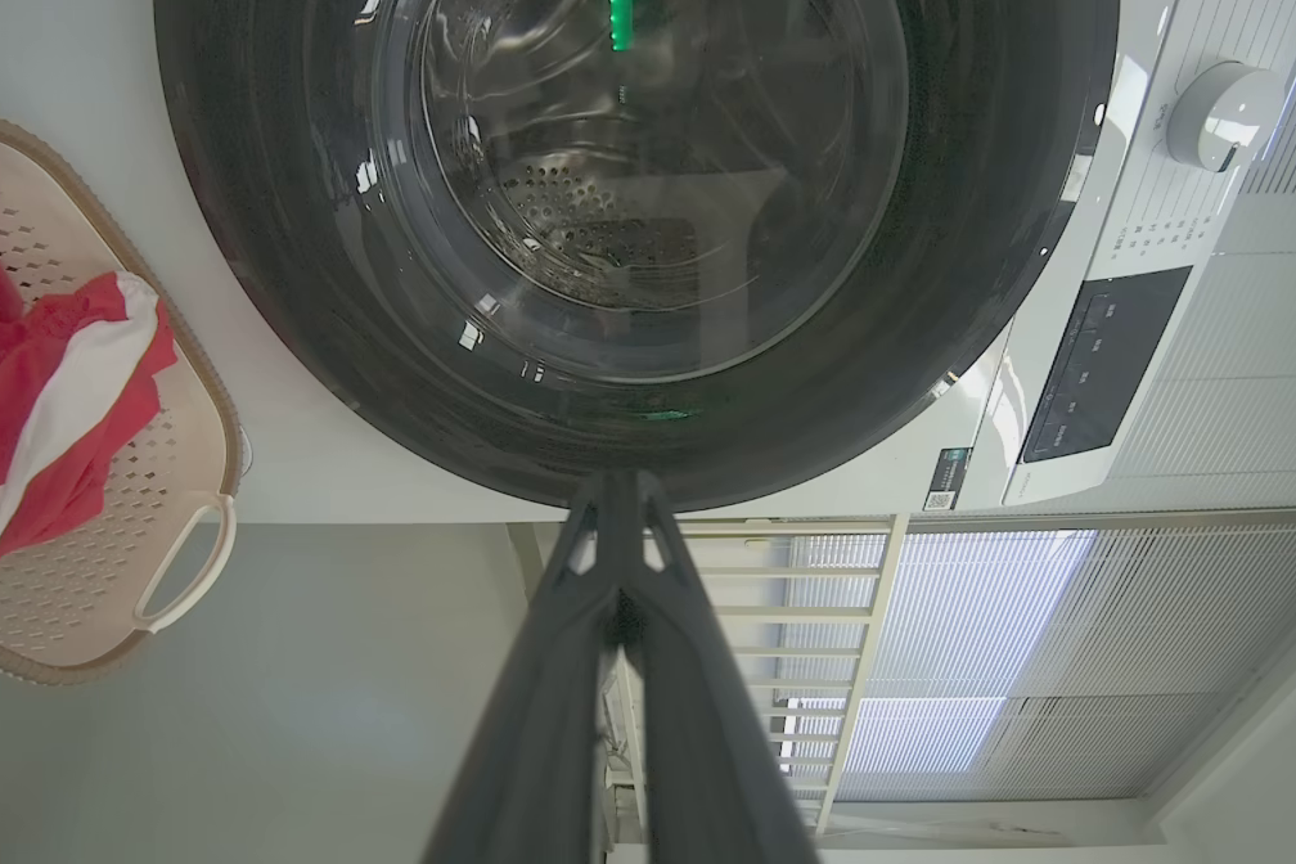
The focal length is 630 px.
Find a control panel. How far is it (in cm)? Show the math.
Position in the image: (1093, 363)
Edge pixels: (1057, 458), (1139, 274)
Size in the image = sqrt((1139 - 1057)^2 + (458 - 274)^2) = 201 px
Physical size ≈ 15.6 cm
Depth = focal length * physical size / size in the image = 630 * 15.6 / 201 = 48.9 cm
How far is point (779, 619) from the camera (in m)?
1.905
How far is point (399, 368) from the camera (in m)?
0.409
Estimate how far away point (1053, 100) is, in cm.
30.1
